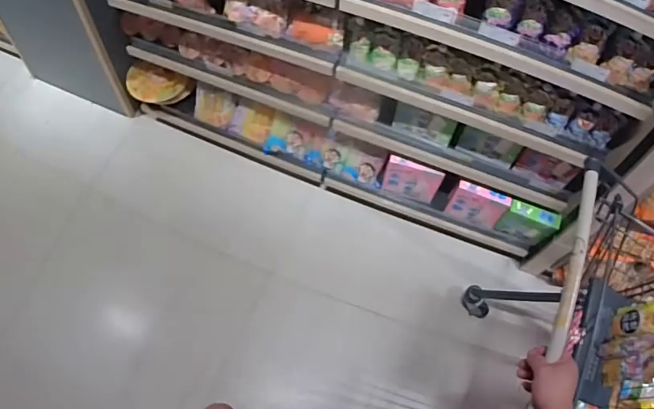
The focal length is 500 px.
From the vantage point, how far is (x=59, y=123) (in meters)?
1.807

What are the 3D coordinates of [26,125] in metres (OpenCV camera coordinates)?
(-1.255, -0.288, 1.790)

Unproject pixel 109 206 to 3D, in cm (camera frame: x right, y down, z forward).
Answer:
(-79.8, 2.8, 172.0)

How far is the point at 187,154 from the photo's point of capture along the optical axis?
1.847 m

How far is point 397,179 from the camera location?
1.622m

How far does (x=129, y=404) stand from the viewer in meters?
1.483

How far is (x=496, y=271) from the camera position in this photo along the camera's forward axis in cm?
173.3

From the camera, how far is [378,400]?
154.3cm

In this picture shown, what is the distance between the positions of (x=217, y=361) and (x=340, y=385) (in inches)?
16.30

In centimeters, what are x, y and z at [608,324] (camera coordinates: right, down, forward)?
(62.1, 29.0, 95.1)

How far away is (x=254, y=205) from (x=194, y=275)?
33.2cm

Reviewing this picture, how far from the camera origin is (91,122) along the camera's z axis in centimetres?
183.3

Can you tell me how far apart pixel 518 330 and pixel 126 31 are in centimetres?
173.2

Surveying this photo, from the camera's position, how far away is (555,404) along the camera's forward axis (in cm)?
61.3

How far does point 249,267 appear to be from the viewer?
5.620ft
